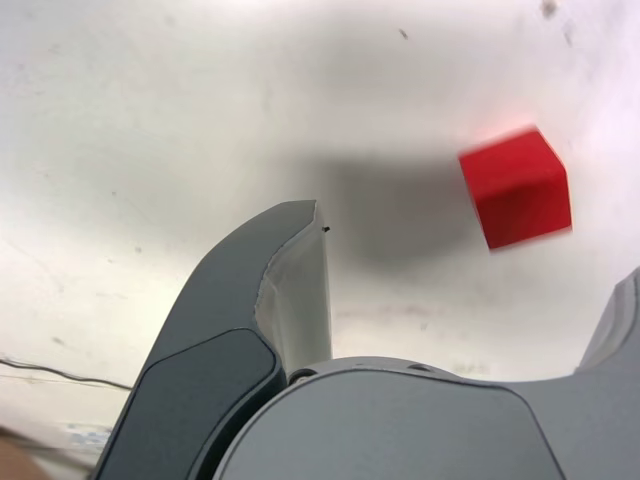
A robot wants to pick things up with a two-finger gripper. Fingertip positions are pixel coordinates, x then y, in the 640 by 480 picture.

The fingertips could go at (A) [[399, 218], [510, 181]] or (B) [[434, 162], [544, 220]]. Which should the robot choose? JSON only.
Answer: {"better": "B", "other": "finger_hits_object"}

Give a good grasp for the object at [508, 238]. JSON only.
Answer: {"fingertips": [[448, 200], [570, 159]]}

